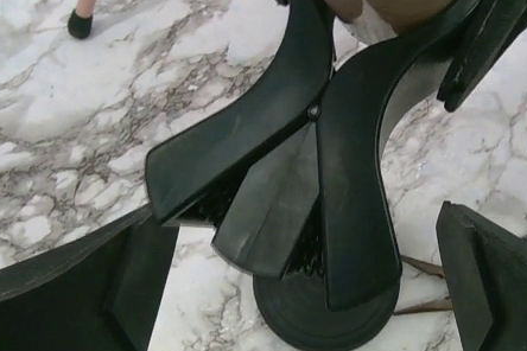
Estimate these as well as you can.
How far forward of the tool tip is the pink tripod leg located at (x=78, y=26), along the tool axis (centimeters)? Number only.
28.3
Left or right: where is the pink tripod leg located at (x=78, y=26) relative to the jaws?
left
